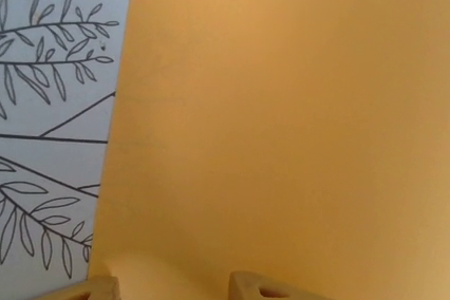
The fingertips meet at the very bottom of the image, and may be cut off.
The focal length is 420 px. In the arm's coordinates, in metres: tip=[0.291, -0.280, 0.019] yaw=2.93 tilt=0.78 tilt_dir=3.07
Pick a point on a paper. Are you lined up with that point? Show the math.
Paper: at (310, 126)
Where the gripper would land if lowered straight down: (163, 287)
Offset right in the image ≈ 0.040 m
Offset up in the image ≈ 0.031 m
Image right, in the arm's axes = (cos(yaw), sin(yaw)) = (cos(2.93), sin(2.93)) = (-0.978, 0.210)
Image up, in the arm's axes = (-sin(yaw), cos(yaw)) = (-0.210, -0.978)
Move = offset right × image right + offset up × image up = 0.040 × (-0.978, 0.210) + 0.031 × (-0.210, -0.978) = (-0.046, -0.022) m
Target = tip + move = (0.291, -0.280) + (-0.046, -0.022) = (0.245, -0.302) m
Length of the move = √((-0.046)² + (-0.022)²) = 0.051 m
Lined up (within 0.02 m)? 0.051 ≥ 0.02, so no
